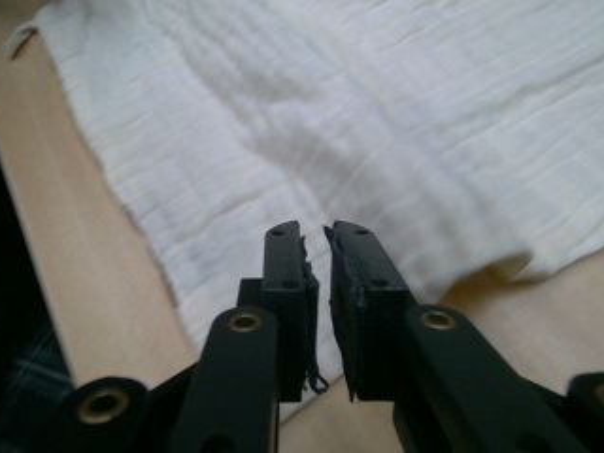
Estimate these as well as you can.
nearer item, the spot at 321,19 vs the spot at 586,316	spot at 586,316
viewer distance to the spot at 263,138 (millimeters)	185
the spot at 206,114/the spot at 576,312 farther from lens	spot at 206,114
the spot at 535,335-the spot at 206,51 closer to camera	spot at 535,335
